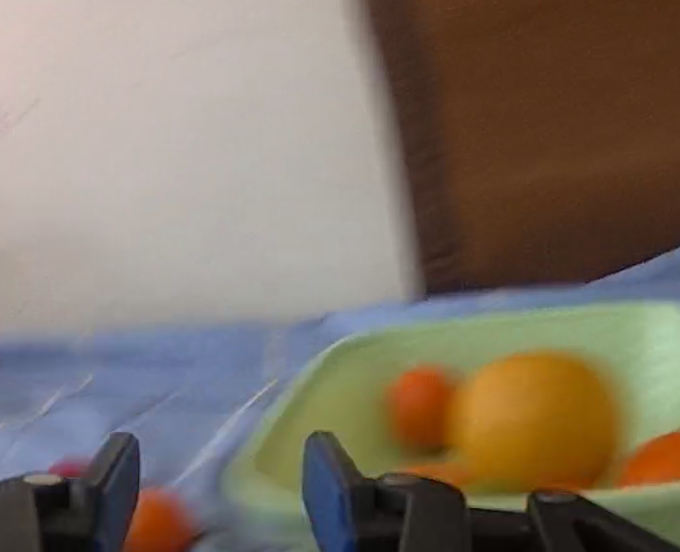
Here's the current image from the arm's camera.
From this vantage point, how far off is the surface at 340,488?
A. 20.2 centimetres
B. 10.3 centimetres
B
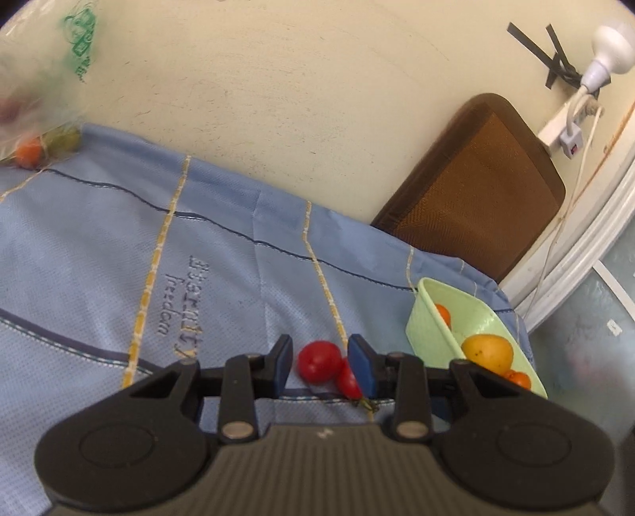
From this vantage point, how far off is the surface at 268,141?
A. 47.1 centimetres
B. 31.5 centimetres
B
